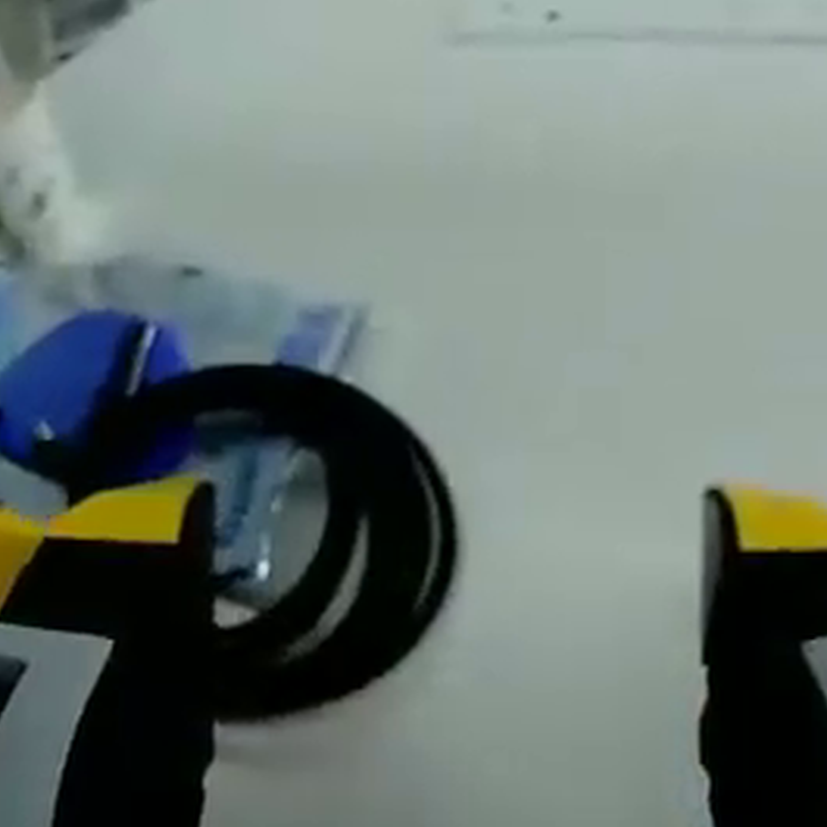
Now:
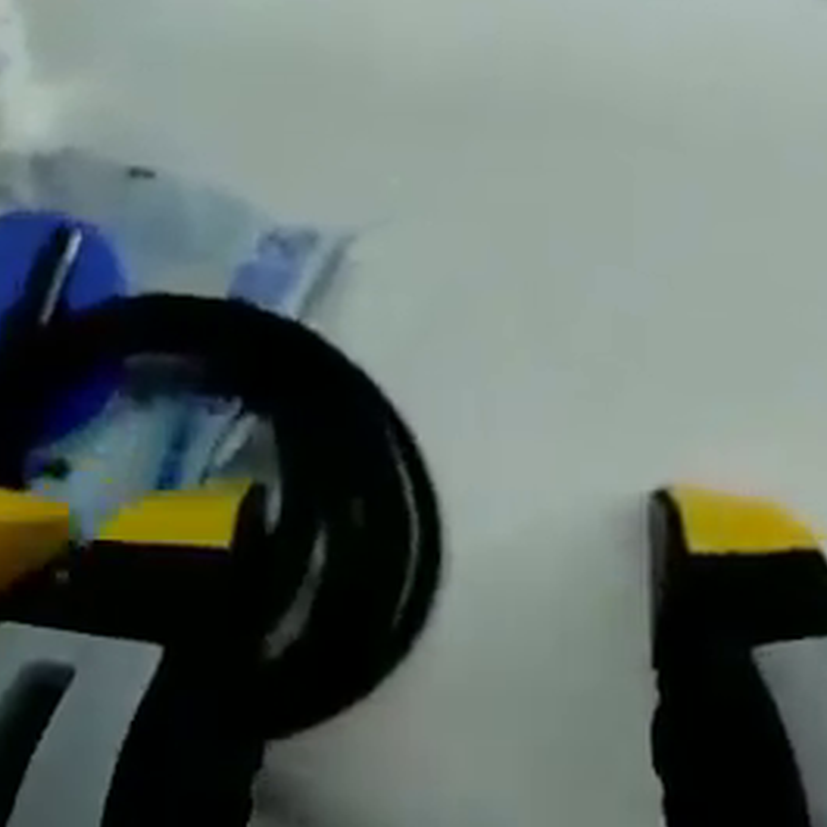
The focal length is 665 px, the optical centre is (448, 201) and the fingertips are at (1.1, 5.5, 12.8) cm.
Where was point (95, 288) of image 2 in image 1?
[165, 367]
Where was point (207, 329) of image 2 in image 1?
[264, 387]
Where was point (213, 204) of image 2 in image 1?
[258, 293]
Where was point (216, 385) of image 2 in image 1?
[273, 430]
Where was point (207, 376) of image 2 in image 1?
[265, 424]
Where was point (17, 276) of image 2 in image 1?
[100, 365]
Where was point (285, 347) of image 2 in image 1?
[322, 396]
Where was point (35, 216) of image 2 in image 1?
[103, 316]
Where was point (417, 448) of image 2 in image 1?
[436, 464]
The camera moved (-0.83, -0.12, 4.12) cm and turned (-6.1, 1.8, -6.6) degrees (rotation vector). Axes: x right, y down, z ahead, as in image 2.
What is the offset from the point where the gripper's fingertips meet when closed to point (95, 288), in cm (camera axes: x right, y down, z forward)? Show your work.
In image 1: (165, 367)
Lens distortion: too large to triangulate
Estimated depth ≈ 16.8 cm
Right of the camera ≈ -10.0 cm
Down from the camera ≈ 2.5 cm
Offset = (right, down, depth) - fingertips = (-10.0, 2.5, 16.8) - (1.1, 5.5, 12.8) = (-11.1, -3.0, 4.0) cm
Between the fingers? no
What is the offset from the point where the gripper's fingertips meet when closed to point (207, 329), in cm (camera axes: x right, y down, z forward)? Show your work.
In image 1: (264, 387)
Lens distortion: too large to triangulate
Estimated depth ≈ 13.6 cm
Right of the camera ≈ -5.2 cm
Down from the camera ≈ 2.8 cm
Offset = (right, down, depth) - fingertips = (-5.2, 2.8, 13.6) - (1.1, 5.5, 12.8) = (-6.3, -2.7, 0.8) cm
Between the fingers? no
